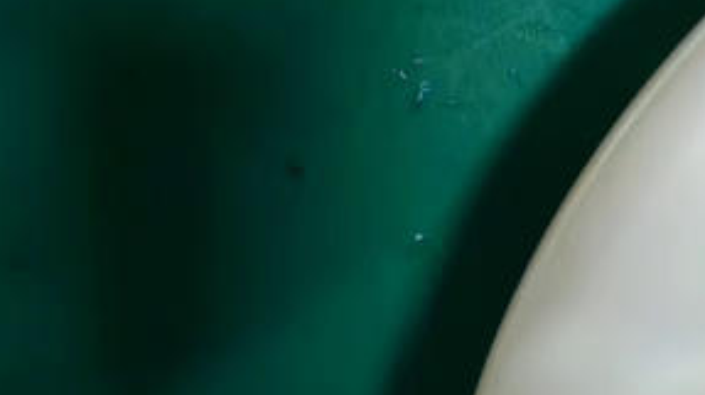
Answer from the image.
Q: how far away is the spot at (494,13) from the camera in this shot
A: 98 millimetres.
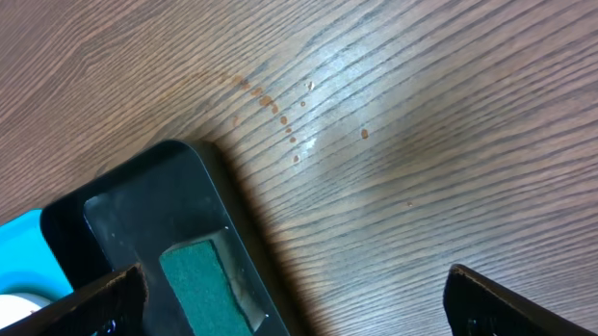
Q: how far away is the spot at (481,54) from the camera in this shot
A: 205 millimetres.
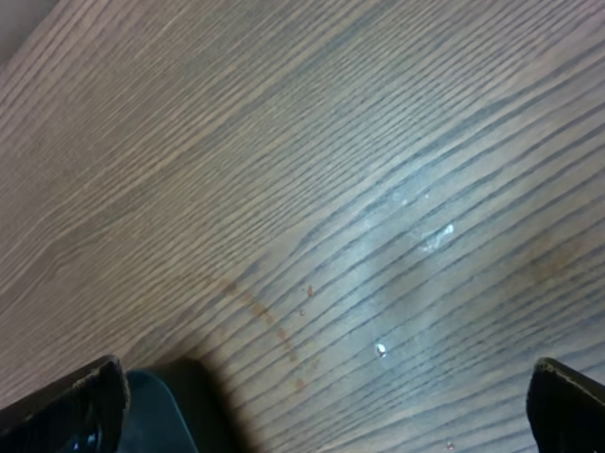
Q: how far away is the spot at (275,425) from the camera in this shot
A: 265 millimetres.
